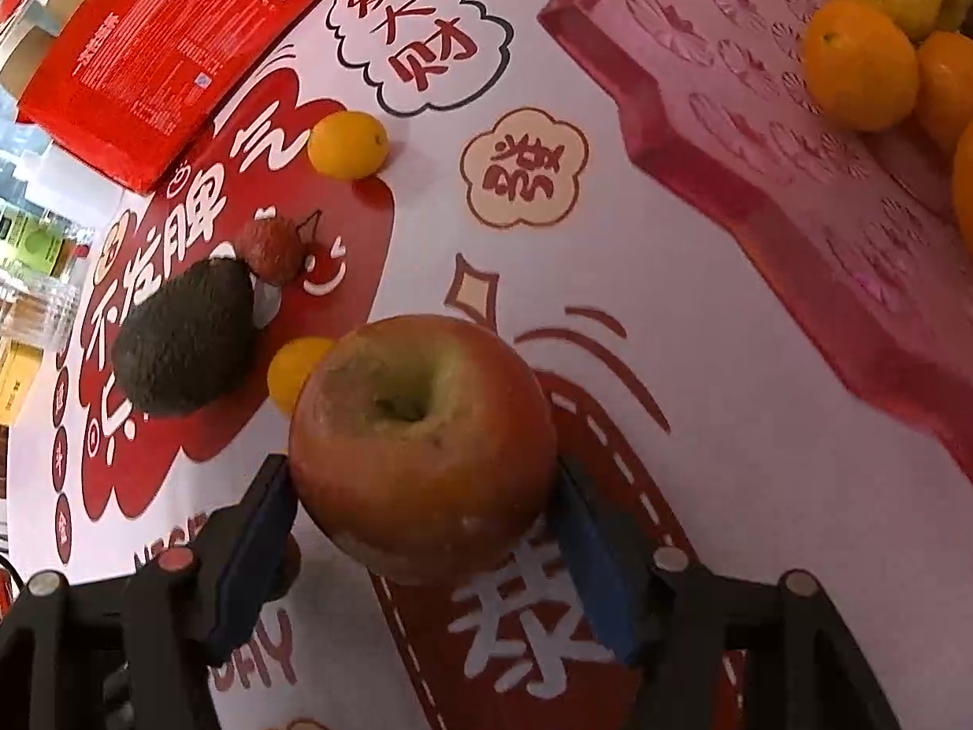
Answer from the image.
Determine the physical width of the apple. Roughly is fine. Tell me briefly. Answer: roughly 6 centimeters
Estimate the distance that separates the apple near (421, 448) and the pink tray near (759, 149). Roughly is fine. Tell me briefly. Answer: Just about 10 centimeters.
